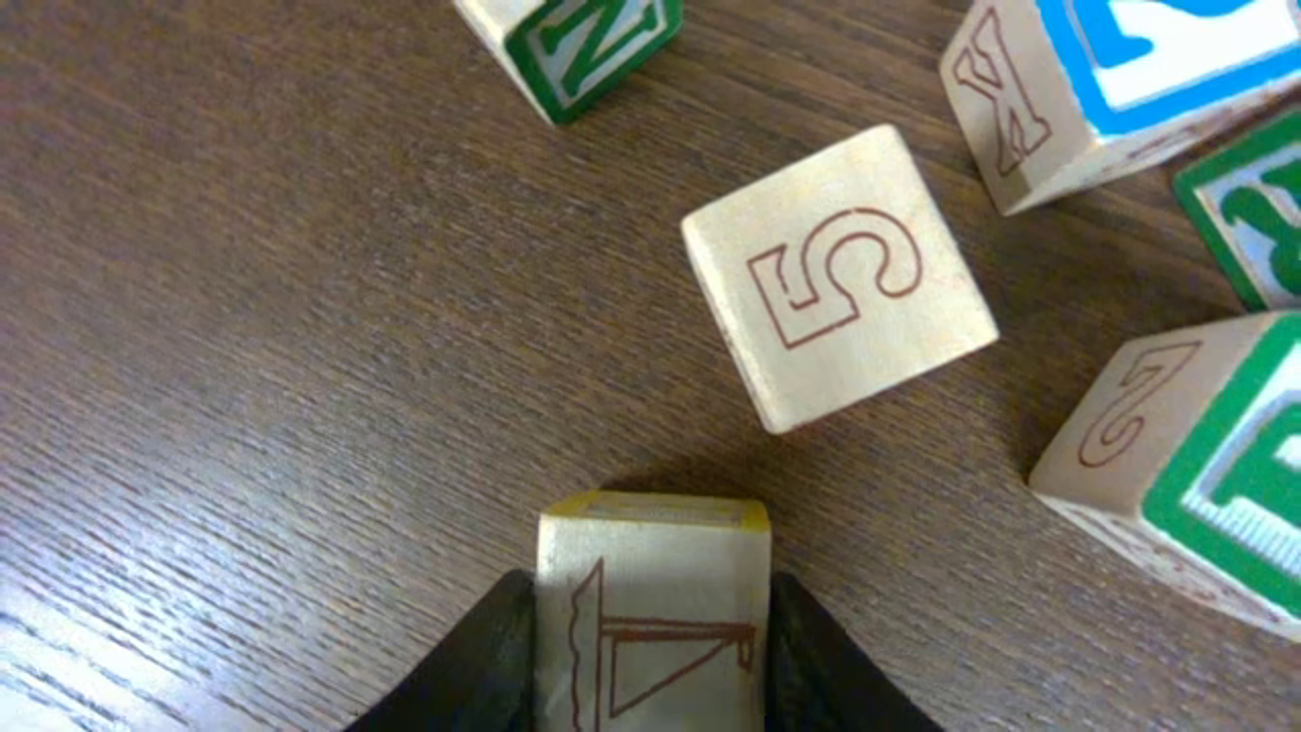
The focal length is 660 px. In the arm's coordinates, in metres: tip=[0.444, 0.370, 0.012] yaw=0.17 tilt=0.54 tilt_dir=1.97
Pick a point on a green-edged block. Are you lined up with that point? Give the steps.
Green-edged block: at (1241, 186)
Where the gripper would land: (643, 606)
Offset right in the image ≈ 0.089 m
Offset up in the image ≈ 0.062 m
Image right, in the arm's axes = (cos(yaw), sin(yaw)) = (cos(0.17), sin(0.17)) = (0.986, 0.169)
Image up, in the arm's axes = (-sin(yaw), cos(yaw)) = (-0.169, 0.986)
Move = offset right * image right + offset up * image up = 0.089 * (0.986, 0.169) + 0.062 * (-0.169, 0.986) = (0.077, 0.076) m
New position = tip + move = (0.444, 0.370) + (0.077, 0.076) = (0.521, 0.446) m
Length of the move = sqrt(0.077^2 + 0.076^2) = 0.108 m
Lined up (within 0.02 m)? 0.108 >= 0.02, so no
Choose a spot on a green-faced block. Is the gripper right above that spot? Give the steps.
Green-faced block: at (566, 43)
Where the gripper would land: (643, 606)
Offset right in the image ≈ -0.013 m
Offset up in the image ≈ 0.084 m
Image right, in the arm's axes = (cos(yaw), sin(yaw)) = (cos(0.17), sin(0.17)) = (0.986, 0.169)
Image up, in the arm's axes = (-sin(yaw), cos(yaw)) = (-0.169, 0.986)
Move = offset right * image right + offset up * image up = -0.013 * (0.986, 0.169) + 0.084 * (-0.169, 0.986) = (-0.027, 0.081) m
New position = tip + move = (0.444, 0.370) + (-0.027, 0.081) = (0.417, 0.451) m
Length of the move = sqrt((-0.027)^2 + 0.081^2) = 0.085 m
Lined up (within 0.02 m)? 0.085 >= 0.02, so no
